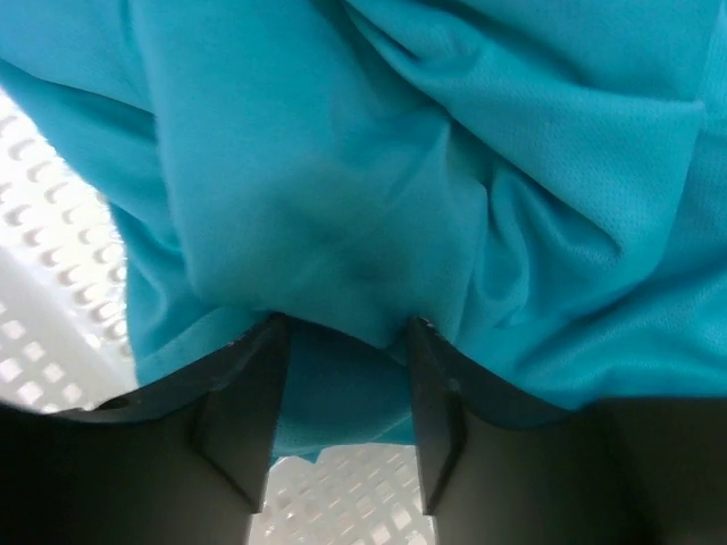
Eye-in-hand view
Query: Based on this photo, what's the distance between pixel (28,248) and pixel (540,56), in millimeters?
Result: 192 mm
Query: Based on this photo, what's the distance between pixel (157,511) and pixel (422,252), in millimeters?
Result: 94 mm
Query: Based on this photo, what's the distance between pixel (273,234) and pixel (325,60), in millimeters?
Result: 49 mm
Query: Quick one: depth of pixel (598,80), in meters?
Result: About 0.111 m from the camera.
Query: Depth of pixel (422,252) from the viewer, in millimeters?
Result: Roughly 134 mm.
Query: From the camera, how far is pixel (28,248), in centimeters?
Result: It's roughly 17.3 cm from the lens.
